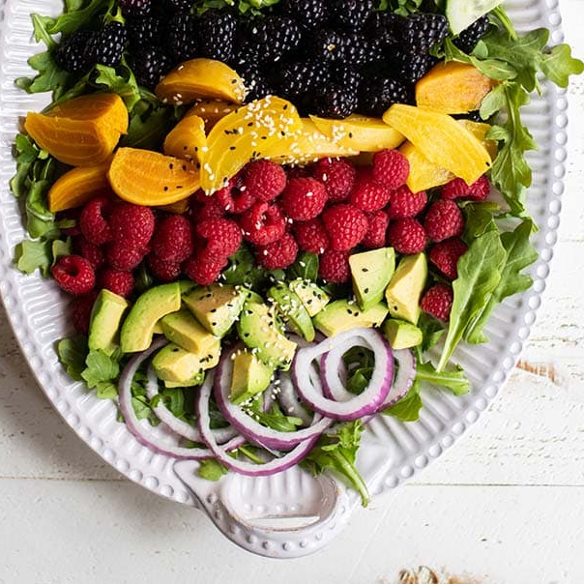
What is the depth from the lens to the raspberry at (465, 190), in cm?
85.1
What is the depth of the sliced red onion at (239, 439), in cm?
84.4
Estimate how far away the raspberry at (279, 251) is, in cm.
83.3
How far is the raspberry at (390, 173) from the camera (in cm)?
82.6
